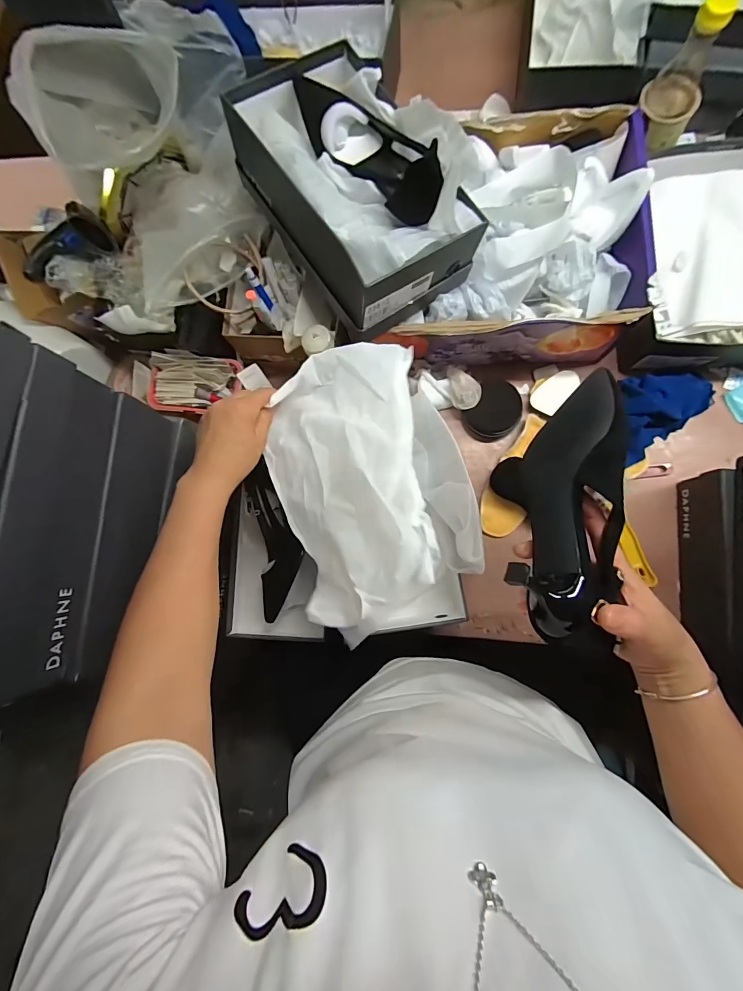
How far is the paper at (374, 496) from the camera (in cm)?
39.3
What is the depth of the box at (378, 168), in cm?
48.9
